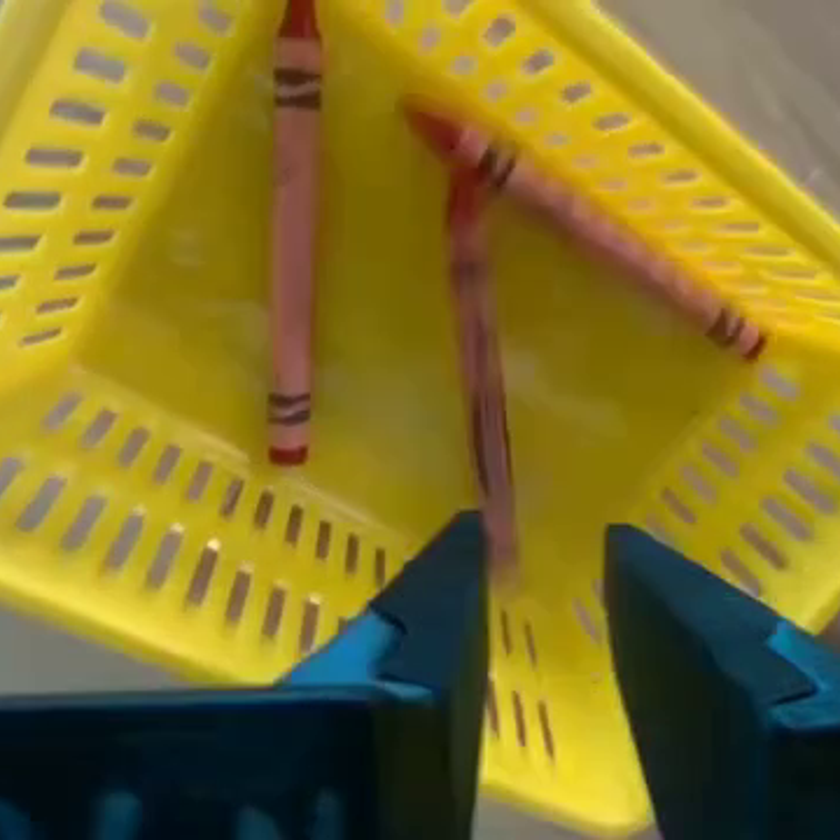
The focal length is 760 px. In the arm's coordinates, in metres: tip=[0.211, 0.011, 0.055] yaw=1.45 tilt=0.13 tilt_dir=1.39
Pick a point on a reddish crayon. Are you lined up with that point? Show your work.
Reddish crayon: at (479, 374)
Spot straight below the gripper: (503, 403)
Gap right in the image ≈ -0.006 m
Gap up in the image ≈ 0.007 m
Image right, in the arm's axes = (cos(yaw), sin(yaw)) = (cos(1.45), sin(1.45)) = (0.121, 0.993)
Image up, in the arm's axes = (-sin(yaw), cos(yaw)) = (-0.993, 0.121)
Move = gap right · image right + gap up · image up = -0.006 · (0.121, 0.993) + 0.007 · (-0.993, 0.121) = (-0.008, -0.005) m
New position = tip + move = (0.211, 0.011) + (-0.008, -0.005) = (0.203, 0.006) m
Length of the move = √((-0.008)² + (-0.005)²) = 0.009 m
Lined up (within 0.02 m)? 0.009 < 0.02, so yes
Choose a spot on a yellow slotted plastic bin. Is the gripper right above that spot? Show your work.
Yellow slotted plastic bin: at (59, 502)
Spot straight below the gripper: (503, 403)
Gap right in the image ≈ -0.079 m
Gap up in the image ≈ -0.002 m
Image right, in the arm's axes = (cos(yaw), sin(yaw)) = (cos(1.45), sin(1.45)) = (0.121, 0.993)
Image up, in the arm's axes = (-sin(yaw), cos(yaw)) = (-0.993, 0.121)
Move = gap right · image right + gap up · image up = -0.079 · (0.121, 0.993) + (-0.002) · (-0.993, 0.121) = (-0.008, -0.079) m
New position = tip + move = (0.211, 0.011) + (-0.008, -0.079) = (0.203, -0.068) m
Length of the move = √((-0.008)² + (-0.079)²) = 0.079 m
Lined up (within 0.02 m)? 0.079 ≥ 0.02, so no
